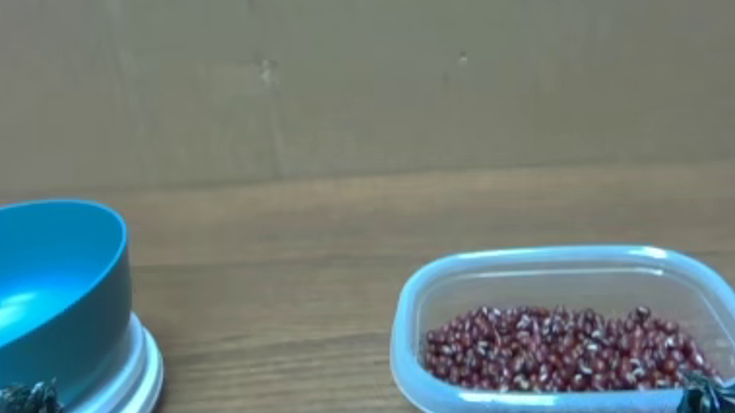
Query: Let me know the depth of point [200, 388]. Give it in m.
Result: 0.383 metres
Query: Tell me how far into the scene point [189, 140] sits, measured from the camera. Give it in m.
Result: 0.647 metres
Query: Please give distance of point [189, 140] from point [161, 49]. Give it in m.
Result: 0.095 metres
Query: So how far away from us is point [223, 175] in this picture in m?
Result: 0.661 metres
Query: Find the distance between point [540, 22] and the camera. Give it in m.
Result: 0.558 metres
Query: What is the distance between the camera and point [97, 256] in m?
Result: 0.386 metres
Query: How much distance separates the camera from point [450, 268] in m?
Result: 0.342 metres
